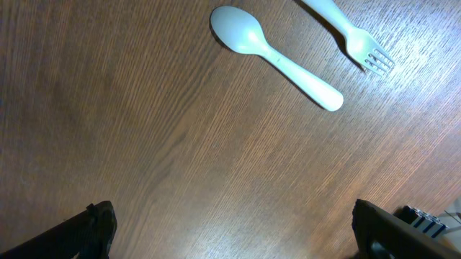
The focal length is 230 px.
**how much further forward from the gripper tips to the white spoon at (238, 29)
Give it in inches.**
Looks like 6.1in.

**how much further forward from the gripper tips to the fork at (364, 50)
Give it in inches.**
Looks like 6.6in.

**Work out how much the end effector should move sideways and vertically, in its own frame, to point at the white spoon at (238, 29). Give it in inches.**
Shift 0.3in to the right and 2.6in up.

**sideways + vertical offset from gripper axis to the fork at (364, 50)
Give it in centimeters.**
Shift 13.1cm to the right and 4.7cm up.

